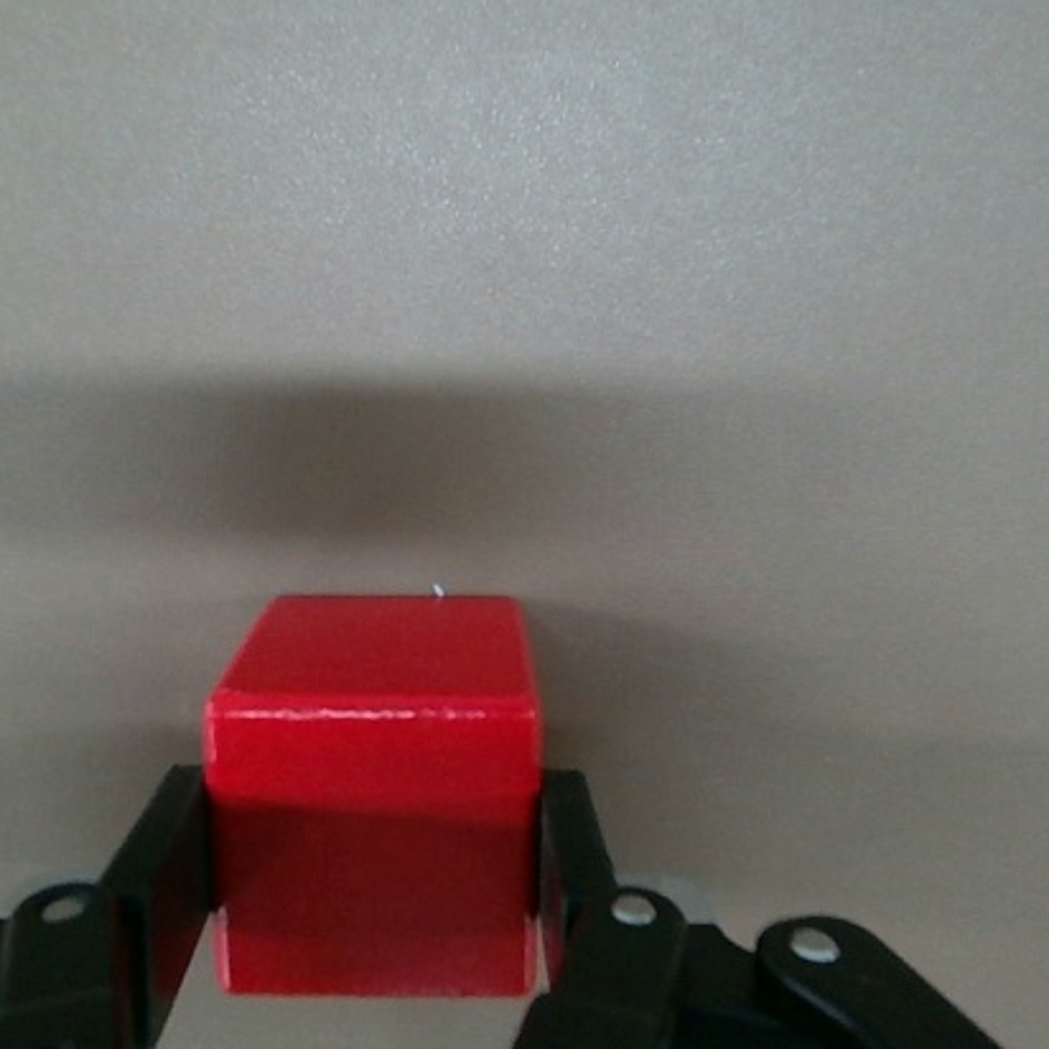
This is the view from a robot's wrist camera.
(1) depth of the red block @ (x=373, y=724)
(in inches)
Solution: about 6 in
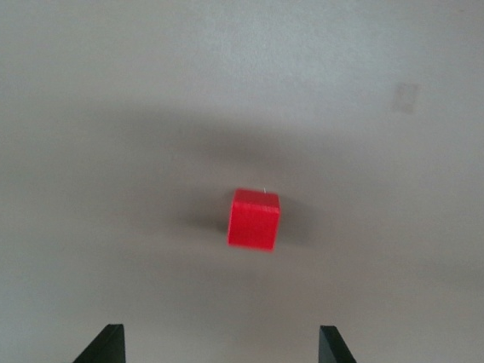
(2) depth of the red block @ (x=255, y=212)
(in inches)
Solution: about 13 in
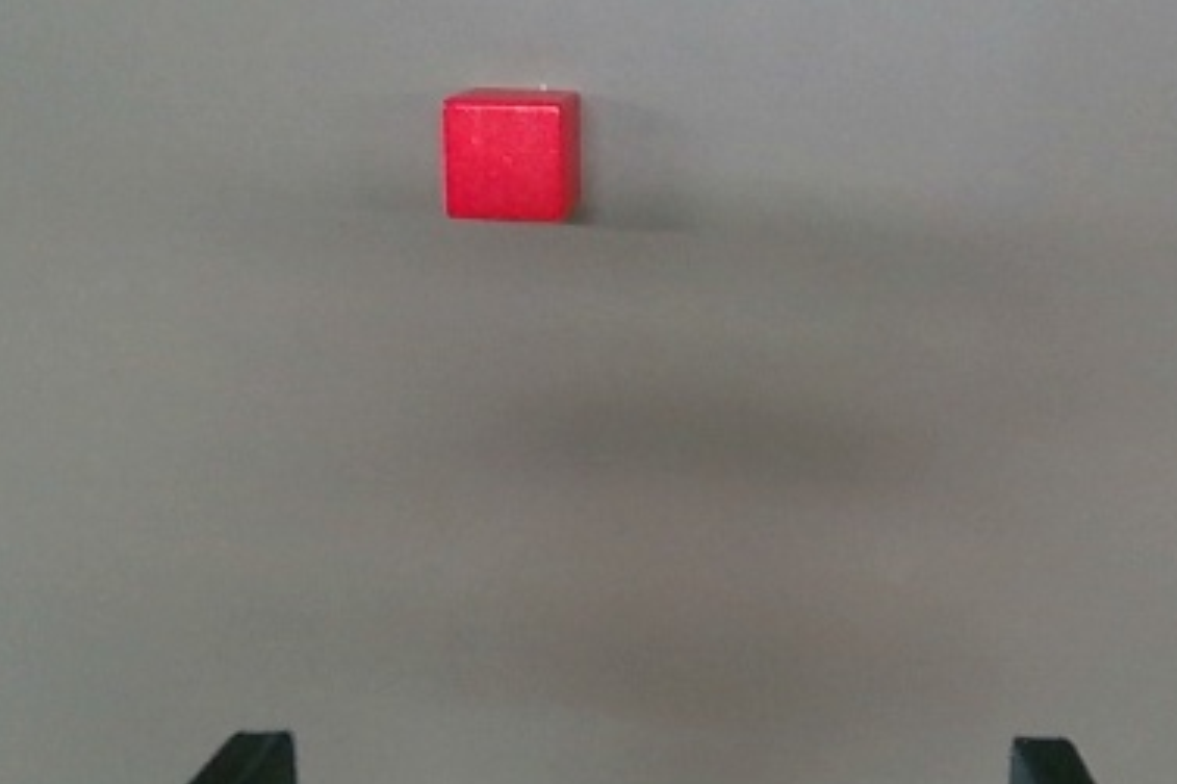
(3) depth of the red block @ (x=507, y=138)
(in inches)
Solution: about 19 in
